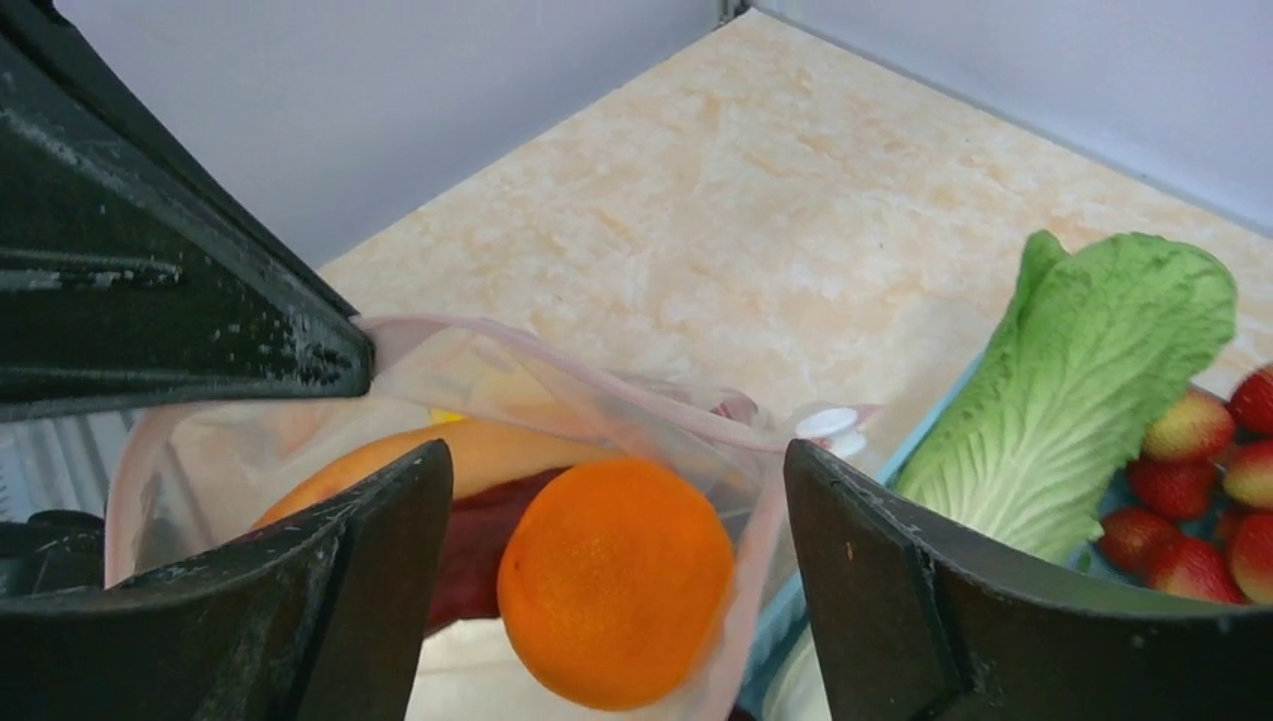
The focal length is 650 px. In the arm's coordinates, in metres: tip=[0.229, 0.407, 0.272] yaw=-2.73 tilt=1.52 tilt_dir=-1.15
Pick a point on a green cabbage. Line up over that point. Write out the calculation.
Green cabbage: pixel (1120, 319)
Spot straight below the gripper: (645, 552)
Offset right in the picture ~ 0.209 m
Offset up in the picture ~ 0.116 m
Picture right, in the arm's axes = (cos(yaw), sin(yaw)) = (cos(-2.73), sin(-2.73)) = (-0.916, -0.400)
Picture up, in the arm's axes = (-sin(yaw), cos(yaw)) = (0.400, -0.916)
Move = offset right * picture right + offset up * picture up = 0.209 * (-0.916, -0.400) + 0.116 * (0.400, -0.916) = (-0.145, -0.190) m
New position = tip + move = (0.229, 0.407) + (-0.145, -0.190) = (0.084, 0.217) m
Distance to move = sqrt((-0.145)**2 + (-0.190)**2) = 0.239 m
Lined up before the move (within 0.02 m)? 0.239 >= 0.02, so no
